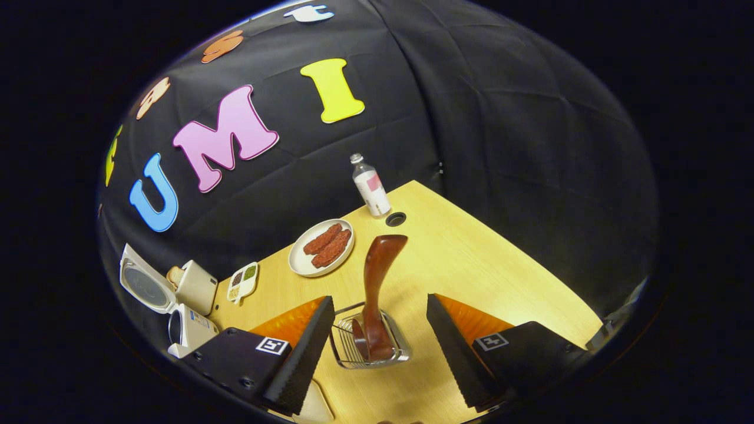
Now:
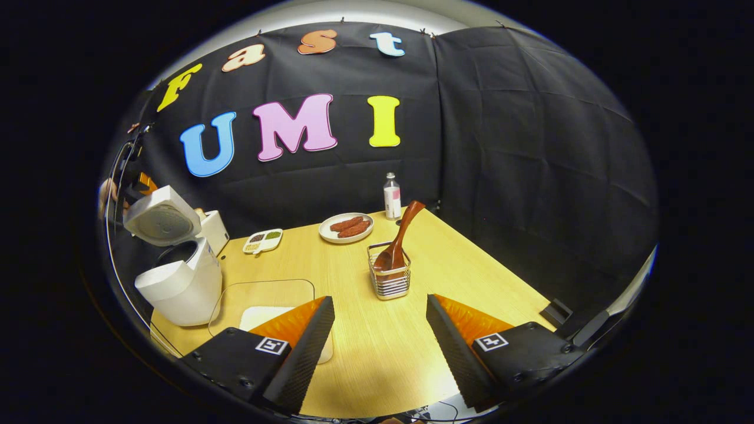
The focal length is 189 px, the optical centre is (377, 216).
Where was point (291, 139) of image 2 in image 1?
[223, 154]
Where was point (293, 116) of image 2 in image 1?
[214, 128]
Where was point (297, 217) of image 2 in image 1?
[273, 237]
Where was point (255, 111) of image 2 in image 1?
[175, 141]
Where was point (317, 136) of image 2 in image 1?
[251, 138]
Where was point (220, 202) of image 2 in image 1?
[195, 247]
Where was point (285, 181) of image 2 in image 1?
[241, 203]
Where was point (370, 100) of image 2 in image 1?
[304, 71]
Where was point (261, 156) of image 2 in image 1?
[202, 187]
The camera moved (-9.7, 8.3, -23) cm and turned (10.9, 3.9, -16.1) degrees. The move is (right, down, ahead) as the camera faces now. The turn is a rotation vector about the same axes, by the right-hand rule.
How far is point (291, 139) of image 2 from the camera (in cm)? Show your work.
Same point in image 1: (223, 154)
Lens distortion: too large to triangulate
Estimated depth ≈ 68.8 cm
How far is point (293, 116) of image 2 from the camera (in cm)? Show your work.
Same point in image 1: (214, 128)
Lens distortion: too large to triangulate
Estimated depth ≈ 65.0 cm
